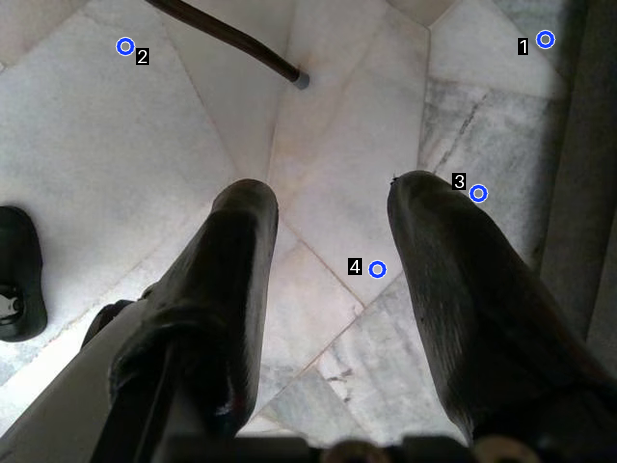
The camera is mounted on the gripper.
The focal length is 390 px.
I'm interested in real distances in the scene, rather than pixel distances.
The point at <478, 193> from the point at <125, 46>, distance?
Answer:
0.626 m
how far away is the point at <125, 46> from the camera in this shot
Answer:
0.584 m
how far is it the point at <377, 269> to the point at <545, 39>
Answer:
0.499 m
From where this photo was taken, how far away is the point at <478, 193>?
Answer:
0.687 m
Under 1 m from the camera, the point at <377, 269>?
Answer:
yes
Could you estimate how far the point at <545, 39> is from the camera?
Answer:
0.677 m
